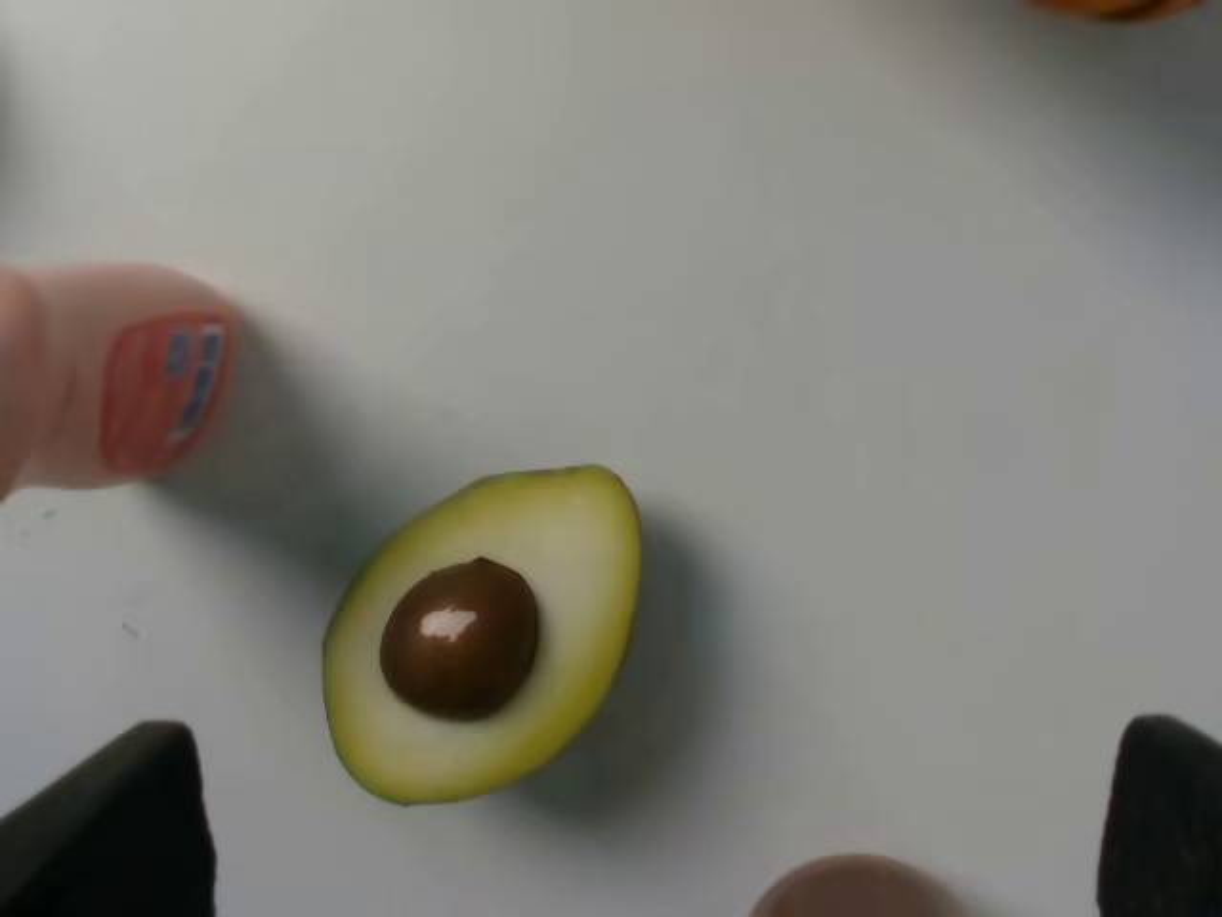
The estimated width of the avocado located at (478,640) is 7.5cm.
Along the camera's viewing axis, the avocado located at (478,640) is 25.7cm out.
